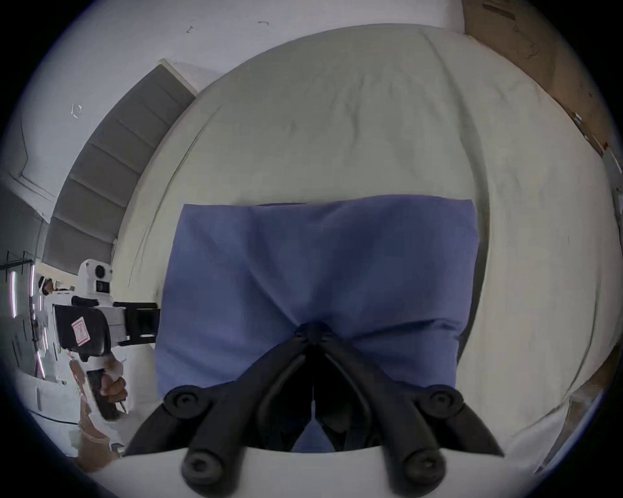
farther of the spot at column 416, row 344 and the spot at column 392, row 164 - The spot at column 392, row 164
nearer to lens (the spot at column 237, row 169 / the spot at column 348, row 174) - The spot at column 348, row 174
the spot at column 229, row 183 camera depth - 20.0 cm
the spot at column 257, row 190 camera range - 17.8 cm
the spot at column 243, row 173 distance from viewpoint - 19.6 cm
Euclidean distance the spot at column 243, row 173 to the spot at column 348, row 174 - 12.5 cm
